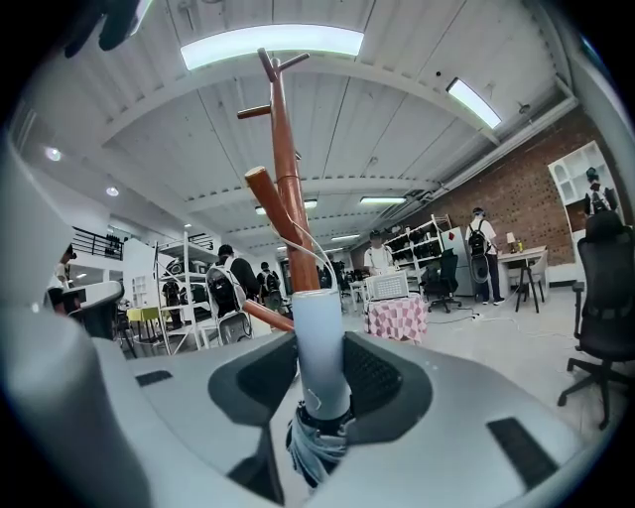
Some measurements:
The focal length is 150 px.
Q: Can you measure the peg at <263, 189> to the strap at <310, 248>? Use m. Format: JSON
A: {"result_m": 0.09}
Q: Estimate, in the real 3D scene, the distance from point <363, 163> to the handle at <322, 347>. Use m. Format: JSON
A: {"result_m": 3.06}
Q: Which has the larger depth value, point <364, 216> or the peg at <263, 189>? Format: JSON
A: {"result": "point <364, 216>"}
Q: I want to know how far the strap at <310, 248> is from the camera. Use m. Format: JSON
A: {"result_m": 0.18}
